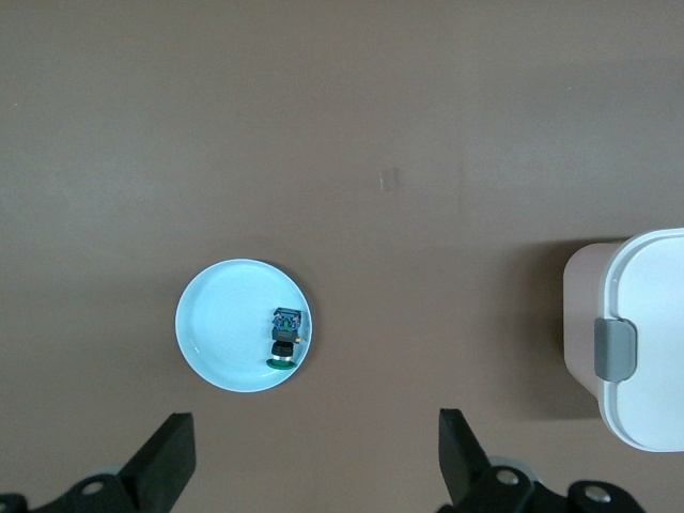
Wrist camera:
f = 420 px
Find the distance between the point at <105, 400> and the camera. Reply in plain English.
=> It's 0.590 m away.
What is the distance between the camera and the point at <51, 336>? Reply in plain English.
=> 0.581 m, roughly.
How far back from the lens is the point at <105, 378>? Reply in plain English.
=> Depth: 0.587 m.
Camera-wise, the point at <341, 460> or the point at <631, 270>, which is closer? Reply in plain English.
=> The point at <631, 270> is the nearer one.
